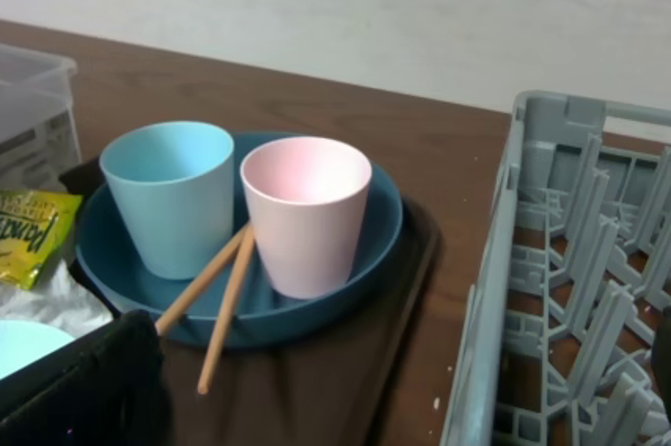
Operator: Would the left-right distance between the light-blue cup seen at [167, 164] and the pink cup seen at [307, 171] start shrinking if the light-blue cup seen at [167, 164] rolled toward the right of the picture?
Robot: yes
Operator: If the light-blue cup seen at [167, 164] were pushed straight toward the pink cup seen at [307, 171], which way would it move from the camera's view, right or left?
Robot: right
